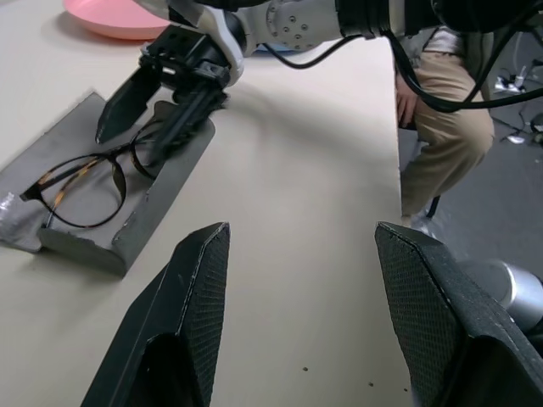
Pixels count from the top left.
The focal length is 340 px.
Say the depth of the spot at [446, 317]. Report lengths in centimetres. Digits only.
6.2
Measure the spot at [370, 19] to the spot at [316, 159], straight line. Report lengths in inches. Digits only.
4.8
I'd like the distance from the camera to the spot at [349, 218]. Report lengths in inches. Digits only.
10.3
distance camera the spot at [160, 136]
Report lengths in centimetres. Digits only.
23.6
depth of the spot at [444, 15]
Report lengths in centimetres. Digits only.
23.8
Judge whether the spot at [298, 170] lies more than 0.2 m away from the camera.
Yes
